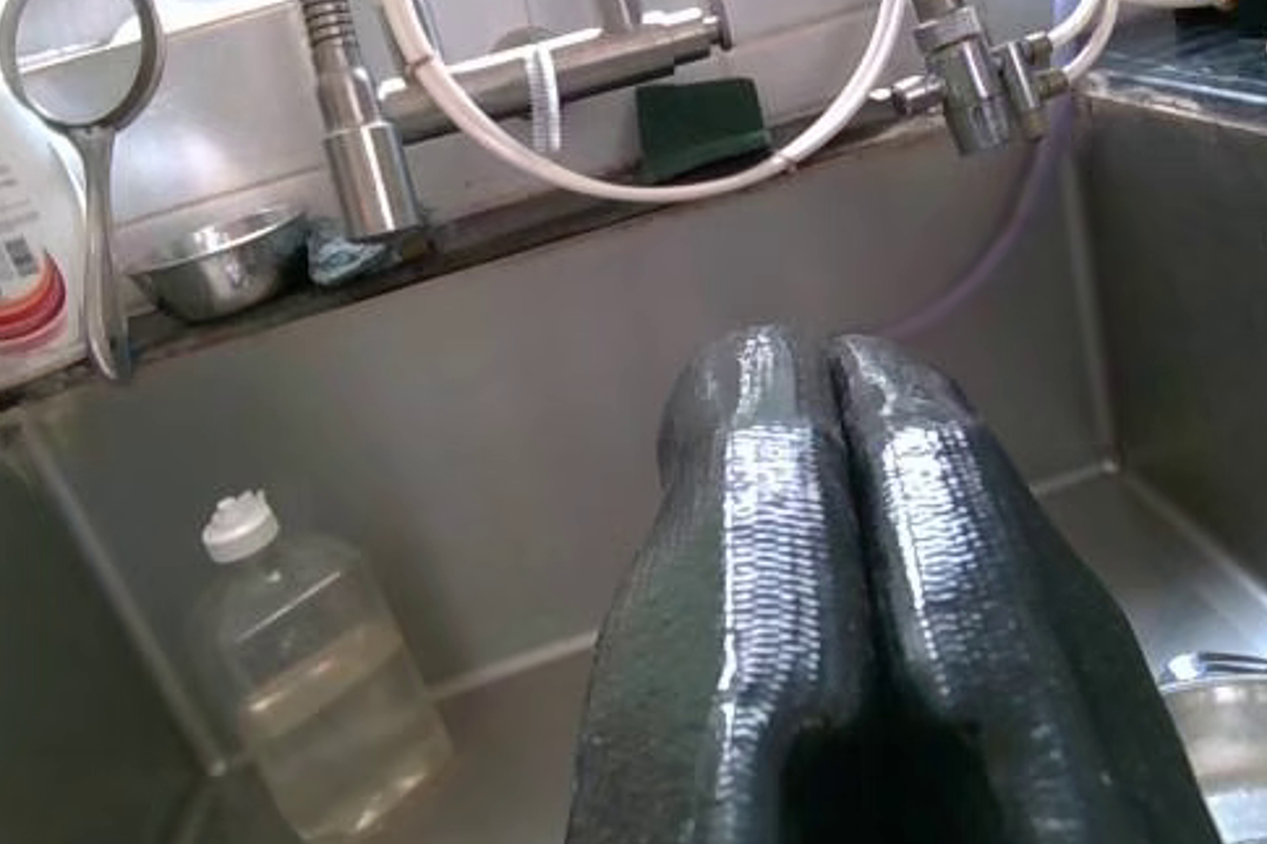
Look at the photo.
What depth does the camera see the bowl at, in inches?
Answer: 19.1 inches.
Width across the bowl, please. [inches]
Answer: 3.0 inches.
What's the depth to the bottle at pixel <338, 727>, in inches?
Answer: 18.8 inches.
